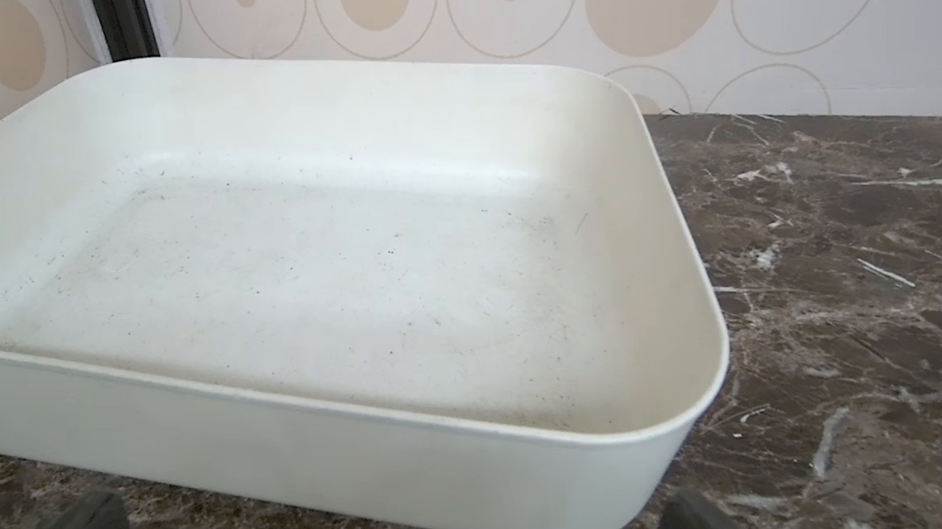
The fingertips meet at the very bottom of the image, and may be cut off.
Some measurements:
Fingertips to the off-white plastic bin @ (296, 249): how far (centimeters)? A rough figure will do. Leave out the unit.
25
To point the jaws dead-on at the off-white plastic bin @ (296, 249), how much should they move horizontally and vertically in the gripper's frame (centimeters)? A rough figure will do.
6 left and 8 down
